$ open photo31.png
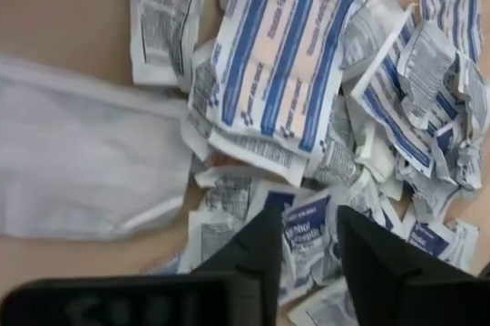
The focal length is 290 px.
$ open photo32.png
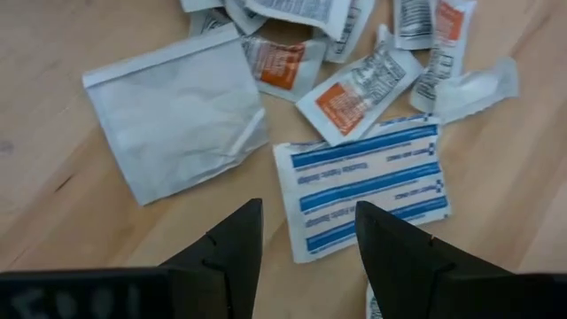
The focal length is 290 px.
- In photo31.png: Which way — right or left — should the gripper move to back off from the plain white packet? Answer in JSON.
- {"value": "right"}
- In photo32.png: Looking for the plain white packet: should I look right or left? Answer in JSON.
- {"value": "left"}
